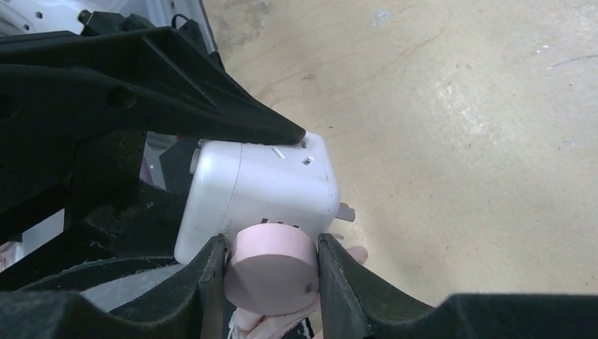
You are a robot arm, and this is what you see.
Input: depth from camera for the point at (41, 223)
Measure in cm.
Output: around 16.8 centimeters
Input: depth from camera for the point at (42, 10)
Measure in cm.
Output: around 30.7 centimeters
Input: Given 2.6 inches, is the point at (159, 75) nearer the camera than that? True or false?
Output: false
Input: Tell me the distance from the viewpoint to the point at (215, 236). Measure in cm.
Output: around 14.0 centimeters
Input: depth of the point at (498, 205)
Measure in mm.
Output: around 276 millimeters
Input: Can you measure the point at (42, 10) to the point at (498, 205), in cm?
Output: around 39.6 centimeters
